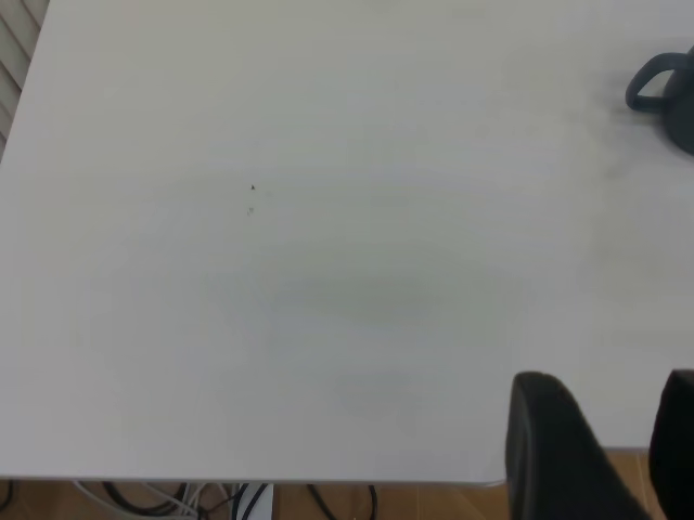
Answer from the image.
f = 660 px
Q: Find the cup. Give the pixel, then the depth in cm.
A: (668,98), 56 centimeters
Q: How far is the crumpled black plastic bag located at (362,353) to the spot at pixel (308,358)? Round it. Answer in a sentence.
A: I'd need a view that shows the crumpled black plastic bag, and this one doesn't.
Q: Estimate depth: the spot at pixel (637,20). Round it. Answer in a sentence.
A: That's 63 centimeters.
